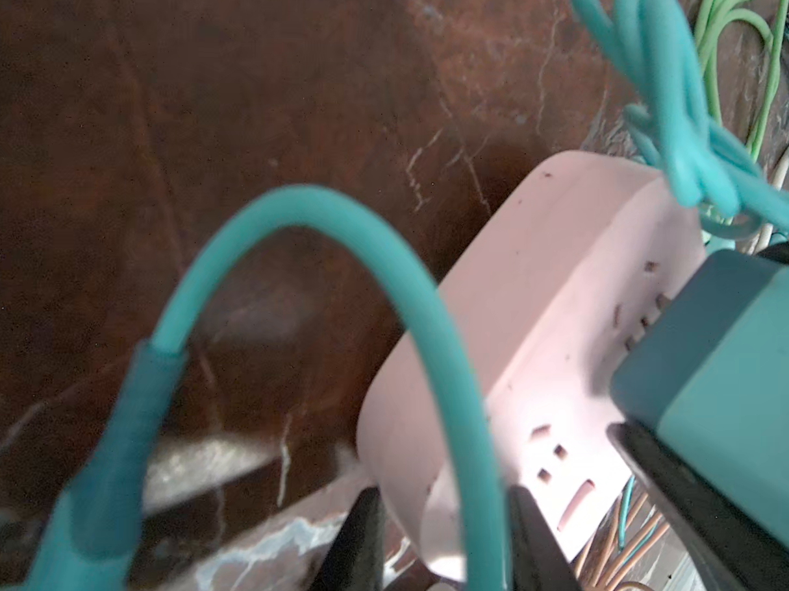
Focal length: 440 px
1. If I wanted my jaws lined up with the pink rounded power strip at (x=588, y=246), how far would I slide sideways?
right 29 millimetres
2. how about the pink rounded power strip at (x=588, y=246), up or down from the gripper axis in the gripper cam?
up
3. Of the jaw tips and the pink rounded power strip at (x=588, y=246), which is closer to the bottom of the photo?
the jaw tips
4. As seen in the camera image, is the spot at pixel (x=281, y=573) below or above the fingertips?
below
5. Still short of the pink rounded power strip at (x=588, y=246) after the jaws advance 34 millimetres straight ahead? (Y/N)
N
